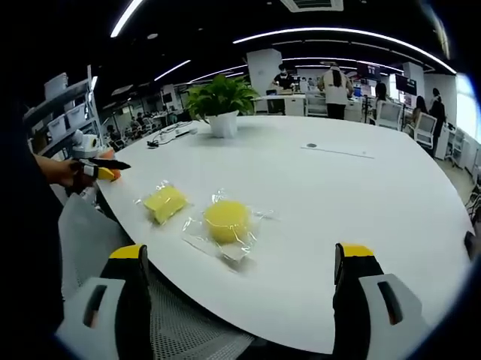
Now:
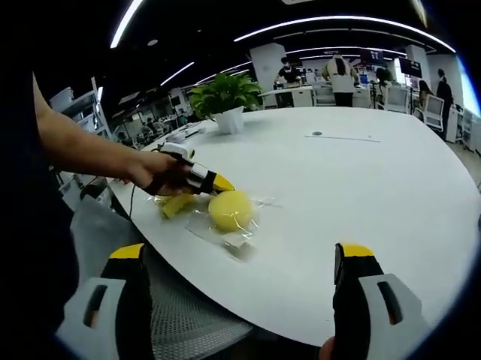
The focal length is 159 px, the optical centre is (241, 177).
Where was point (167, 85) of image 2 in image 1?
[161, 81]
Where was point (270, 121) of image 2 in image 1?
[265, 129]
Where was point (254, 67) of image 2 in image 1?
[249, 70]
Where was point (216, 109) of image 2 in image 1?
[212, 111]
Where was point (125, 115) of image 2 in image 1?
[116, 107]
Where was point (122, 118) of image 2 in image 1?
[112, 110]
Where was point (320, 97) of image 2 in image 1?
[312, 106]
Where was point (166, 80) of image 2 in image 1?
[160, 76]
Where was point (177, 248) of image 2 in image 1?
[171, 258]
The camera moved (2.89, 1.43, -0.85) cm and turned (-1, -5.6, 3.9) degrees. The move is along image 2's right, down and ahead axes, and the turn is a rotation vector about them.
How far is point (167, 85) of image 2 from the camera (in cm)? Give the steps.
In image 1: (161, 81)
Lens distortion: too large to triangulate
Depth ≈ 500.9 cm
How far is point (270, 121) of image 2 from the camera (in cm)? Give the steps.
In image 1: (265, 129)
Lens distortion: small
Without the rotation = (265, 129) rotated by (1, 5.6, -3.9) degrees = (278, 123)
Disparity in x = 278 - 270 = 8 px, too small to triangulate
Depth ≈ 89.2 cm
